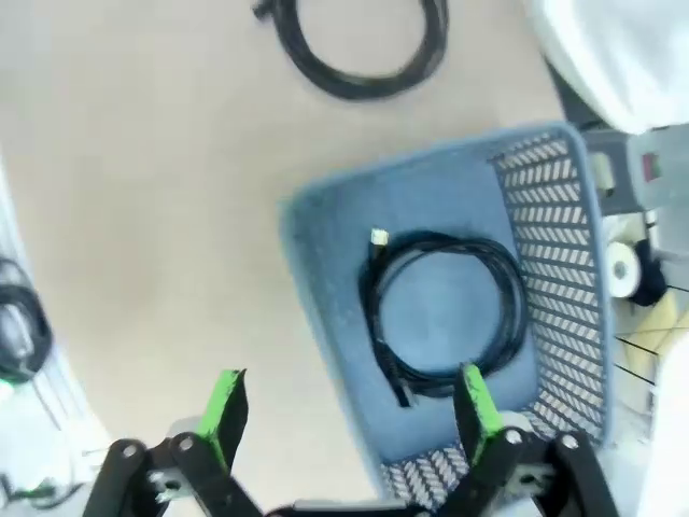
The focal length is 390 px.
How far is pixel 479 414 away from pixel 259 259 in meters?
0.270

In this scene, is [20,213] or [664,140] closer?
[20,213]

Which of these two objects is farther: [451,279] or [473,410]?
[451,279]

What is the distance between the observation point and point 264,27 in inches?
12.19

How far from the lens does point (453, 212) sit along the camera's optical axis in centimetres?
35.6

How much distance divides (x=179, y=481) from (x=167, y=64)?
1.146ft

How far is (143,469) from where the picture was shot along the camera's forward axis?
0.079m

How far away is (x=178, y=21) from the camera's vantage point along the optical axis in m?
0.296

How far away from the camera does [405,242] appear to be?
1.151 ft

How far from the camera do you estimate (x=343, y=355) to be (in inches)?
14.21

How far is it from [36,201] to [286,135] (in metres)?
0.266

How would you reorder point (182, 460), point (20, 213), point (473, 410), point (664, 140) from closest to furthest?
point (182, 460) → point (473, 410) → point (20, 213) → point (664, 140)

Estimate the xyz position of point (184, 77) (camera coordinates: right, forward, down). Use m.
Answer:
(-0.147, 0.307, -0.173)

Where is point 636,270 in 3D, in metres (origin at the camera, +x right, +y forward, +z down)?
(1.160, 1.247, 0.017)

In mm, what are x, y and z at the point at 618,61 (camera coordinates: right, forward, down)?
(275, 284, -206)

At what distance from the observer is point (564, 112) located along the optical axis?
37.0 cm

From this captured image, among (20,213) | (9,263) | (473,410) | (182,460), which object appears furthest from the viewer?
(9,263)

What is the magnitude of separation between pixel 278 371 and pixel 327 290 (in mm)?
92

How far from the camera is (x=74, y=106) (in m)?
0.294

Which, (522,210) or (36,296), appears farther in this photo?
(36,296)

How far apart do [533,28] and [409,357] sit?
384 millimetres

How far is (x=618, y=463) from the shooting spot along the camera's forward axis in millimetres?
1467

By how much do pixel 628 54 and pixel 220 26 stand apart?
39.8 centimetres
